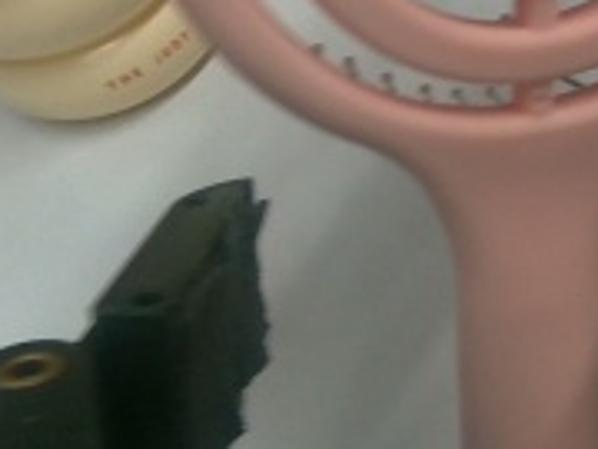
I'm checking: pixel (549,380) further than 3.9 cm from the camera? yes
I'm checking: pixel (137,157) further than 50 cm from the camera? no
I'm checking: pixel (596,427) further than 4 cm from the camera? yes
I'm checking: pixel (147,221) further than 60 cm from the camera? no
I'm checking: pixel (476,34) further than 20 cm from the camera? no
